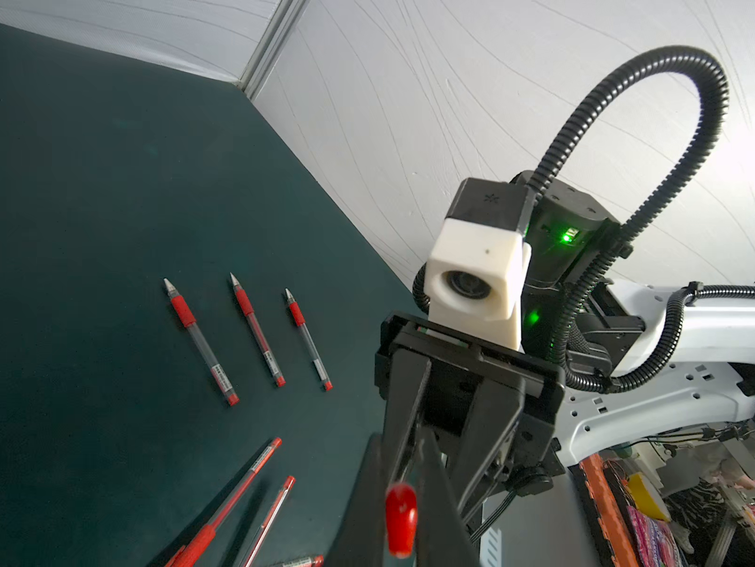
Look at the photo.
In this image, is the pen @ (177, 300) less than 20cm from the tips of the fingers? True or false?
False.
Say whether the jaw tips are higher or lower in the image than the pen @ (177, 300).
Lower.
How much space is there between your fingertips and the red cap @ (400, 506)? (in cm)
Around 1.7cm.
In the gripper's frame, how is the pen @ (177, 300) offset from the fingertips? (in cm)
Left: 21.1cm, down: 7.3cm and forward: 20.2cm.
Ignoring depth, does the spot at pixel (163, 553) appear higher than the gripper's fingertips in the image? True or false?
False.
